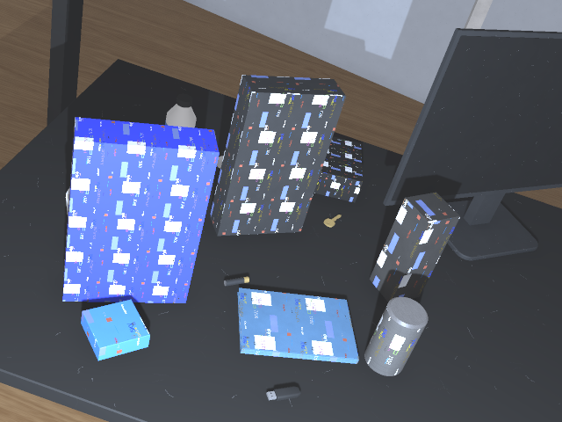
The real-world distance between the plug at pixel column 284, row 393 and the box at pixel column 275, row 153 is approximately 41 cm.
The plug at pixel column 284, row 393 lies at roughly 106 cm from the camera.
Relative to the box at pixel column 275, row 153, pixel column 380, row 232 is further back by 21 cm.
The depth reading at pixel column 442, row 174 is 135 cm.
